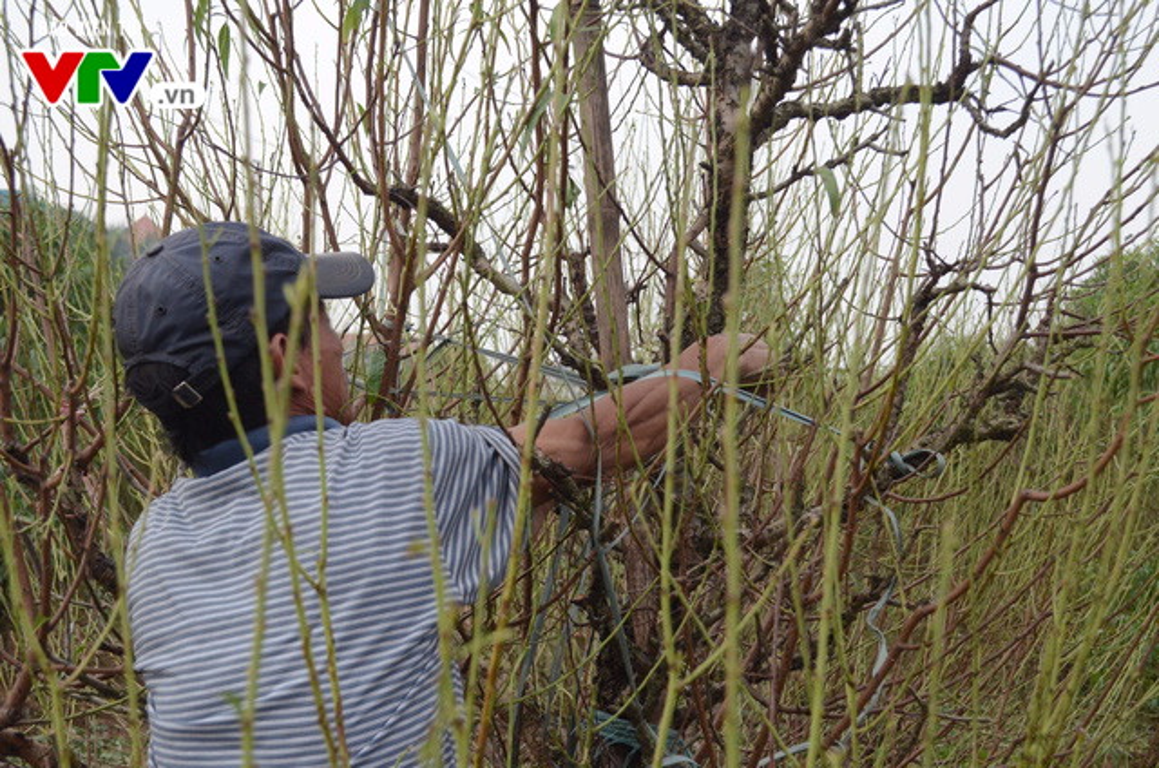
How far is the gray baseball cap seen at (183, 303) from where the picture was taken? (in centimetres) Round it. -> 150 centimetres
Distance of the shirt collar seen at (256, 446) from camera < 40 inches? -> No
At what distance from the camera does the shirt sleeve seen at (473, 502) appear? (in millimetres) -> 1489 millimetres
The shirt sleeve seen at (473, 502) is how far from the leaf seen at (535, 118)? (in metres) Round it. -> 0.37 metres
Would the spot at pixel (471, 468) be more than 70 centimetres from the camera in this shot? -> Yes
